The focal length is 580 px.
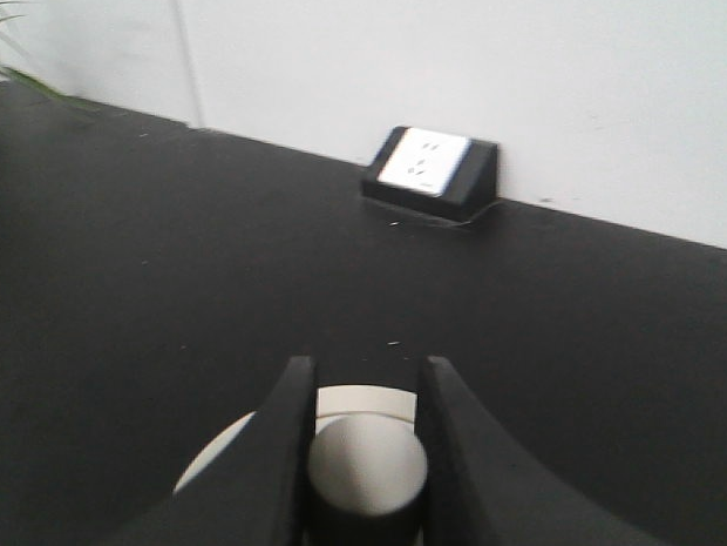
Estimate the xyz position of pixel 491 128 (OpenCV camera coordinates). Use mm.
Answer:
(150, -169, 674)

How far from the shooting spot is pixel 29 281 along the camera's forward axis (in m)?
0.602

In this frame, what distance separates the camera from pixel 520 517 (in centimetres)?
7.1

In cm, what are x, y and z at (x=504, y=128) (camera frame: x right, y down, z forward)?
(16.2, -16.6, 66.3)

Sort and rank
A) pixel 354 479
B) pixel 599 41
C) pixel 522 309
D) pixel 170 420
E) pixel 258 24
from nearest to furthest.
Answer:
pixel 354 479
pixel 170 420
pixel 522 309
pixel 599 41
pixel 258 24

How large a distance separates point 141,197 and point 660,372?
635mm

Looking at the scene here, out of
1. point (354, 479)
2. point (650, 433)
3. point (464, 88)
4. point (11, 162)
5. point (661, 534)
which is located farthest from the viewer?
point (11, 162)

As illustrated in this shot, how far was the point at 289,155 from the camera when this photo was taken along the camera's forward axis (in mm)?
872

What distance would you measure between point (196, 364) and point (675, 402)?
0.358 meters

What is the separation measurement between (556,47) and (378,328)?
341 mm

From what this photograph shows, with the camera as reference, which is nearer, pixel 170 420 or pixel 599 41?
pixel 170 420

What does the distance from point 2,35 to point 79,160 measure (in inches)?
24.89

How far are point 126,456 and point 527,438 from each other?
0.268 meters

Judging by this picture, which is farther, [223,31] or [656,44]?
[223,31]

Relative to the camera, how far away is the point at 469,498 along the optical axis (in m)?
0.076

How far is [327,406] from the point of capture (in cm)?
15.9

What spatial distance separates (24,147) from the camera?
977 millimetres

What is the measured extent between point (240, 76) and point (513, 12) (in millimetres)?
466

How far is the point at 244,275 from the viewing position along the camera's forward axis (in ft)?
1.925

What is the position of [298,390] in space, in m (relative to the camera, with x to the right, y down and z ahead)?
(-0.012, 0.021, 0.106)

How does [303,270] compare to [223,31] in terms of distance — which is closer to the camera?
[303,270]

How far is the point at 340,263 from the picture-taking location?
59.5cm

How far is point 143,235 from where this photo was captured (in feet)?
2.215
